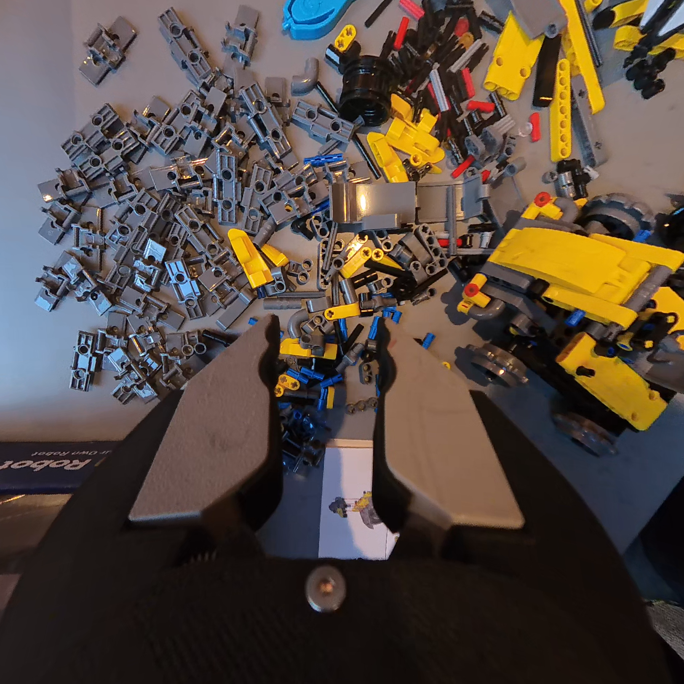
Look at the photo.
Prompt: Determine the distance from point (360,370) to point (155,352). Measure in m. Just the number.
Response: 0.135

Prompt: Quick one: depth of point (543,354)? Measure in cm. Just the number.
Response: 21.9

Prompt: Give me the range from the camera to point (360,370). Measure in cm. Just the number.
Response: 23.0

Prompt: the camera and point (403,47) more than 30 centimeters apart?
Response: no

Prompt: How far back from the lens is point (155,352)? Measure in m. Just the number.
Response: 0.216

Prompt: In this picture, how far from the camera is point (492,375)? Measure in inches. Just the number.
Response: 8.6

